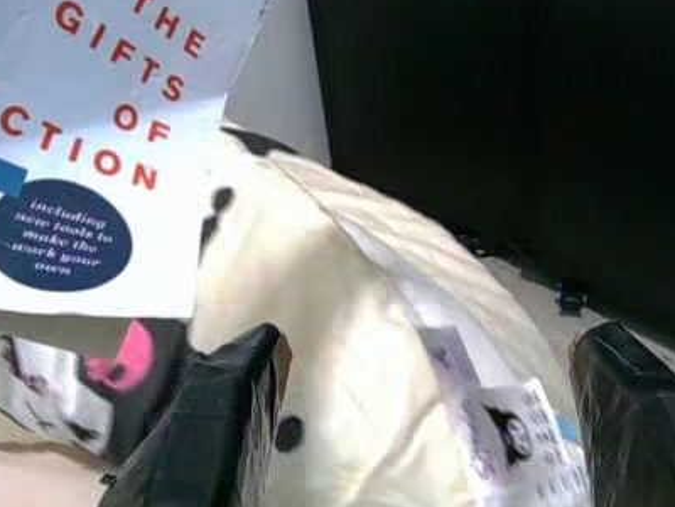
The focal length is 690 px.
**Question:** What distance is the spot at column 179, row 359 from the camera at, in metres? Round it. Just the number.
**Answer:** 0.38

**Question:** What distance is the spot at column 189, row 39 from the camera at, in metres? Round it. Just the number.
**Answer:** 0.20

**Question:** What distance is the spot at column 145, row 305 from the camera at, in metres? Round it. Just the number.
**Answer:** 0.19

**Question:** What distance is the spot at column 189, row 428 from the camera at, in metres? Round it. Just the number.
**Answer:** 0.08

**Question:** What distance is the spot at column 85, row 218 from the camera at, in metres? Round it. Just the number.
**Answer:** 0.19

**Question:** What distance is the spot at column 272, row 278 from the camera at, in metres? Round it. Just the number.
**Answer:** 0.39

